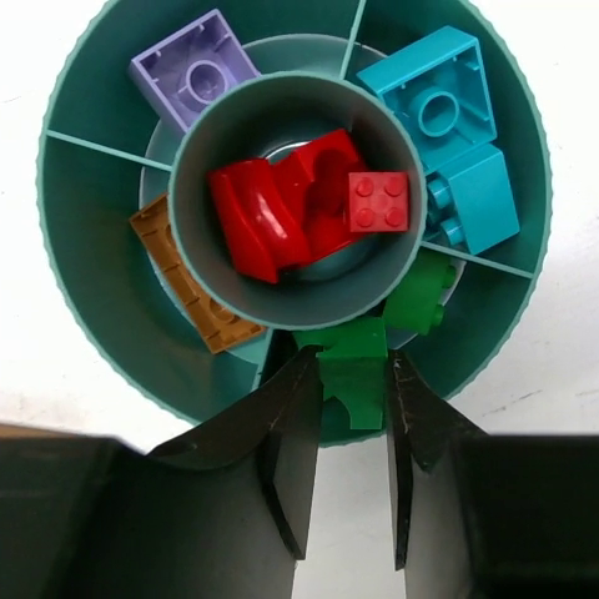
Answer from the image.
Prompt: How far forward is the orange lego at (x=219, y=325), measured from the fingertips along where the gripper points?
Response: 3.5 cm ahead.

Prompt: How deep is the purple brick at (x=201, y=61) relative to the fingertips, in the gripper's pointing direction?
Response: Approx. 6.7 cm.

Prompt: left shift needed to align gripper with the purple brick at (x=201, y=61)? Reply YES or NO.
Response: YES

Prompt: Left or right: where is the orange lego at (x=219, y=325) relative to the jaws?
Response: Looks like left.

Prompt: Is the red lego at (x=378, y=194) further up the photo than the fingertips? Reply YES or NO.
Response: YES.

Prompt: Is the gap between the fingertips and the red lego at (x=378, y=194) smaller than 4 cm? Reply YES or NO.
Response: NO

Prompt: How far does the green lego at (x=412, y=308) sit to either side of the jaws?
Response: From here, 2.1 cm right.

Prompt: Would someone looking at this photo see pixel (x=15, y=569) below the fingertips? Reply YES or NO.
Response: YES.

